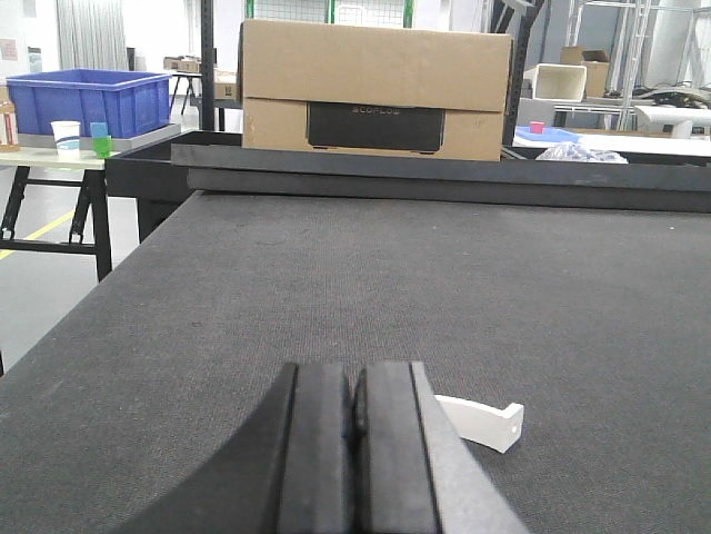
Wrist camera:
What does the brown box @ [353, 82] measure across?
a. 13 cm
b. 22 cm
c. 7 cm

b

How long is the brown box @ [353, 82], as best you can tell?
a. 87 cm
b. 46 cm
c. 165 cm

b

